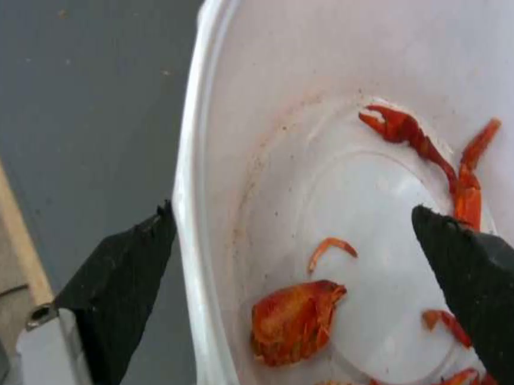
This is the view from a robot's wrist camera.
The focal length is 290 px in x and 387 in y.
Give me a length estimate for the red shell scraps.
5 cm.
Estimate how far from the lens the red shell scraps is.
15 cm.
